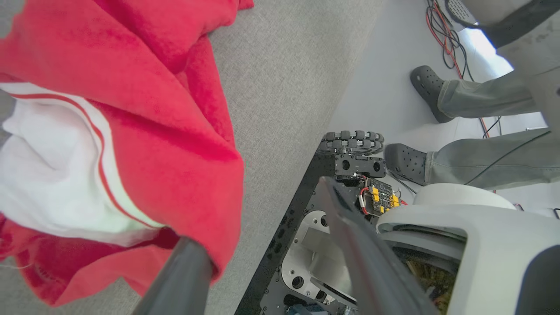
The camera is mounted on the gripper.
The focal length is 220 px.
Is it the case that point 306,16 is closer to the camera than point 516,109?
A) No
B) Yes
B) Yes
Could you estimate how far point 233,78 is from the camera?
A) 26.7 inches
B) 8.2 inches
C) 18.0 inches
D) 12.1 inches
B) 8.2 inches
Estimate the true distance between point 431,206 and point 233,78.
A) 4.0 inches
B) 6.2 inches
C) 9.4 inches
C) 9.4 inches
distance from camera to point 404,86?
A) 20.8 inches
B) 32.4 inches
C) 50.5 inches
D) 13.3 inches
B) 32.4 inches
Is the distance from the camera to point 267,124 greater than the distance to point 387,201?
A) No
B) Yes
A) No
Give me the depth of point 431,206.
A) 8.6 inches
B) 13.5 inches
A) 8.6 inches
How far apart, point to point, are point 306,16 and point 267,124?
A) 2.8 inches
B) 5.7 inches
B) 5.7 inches
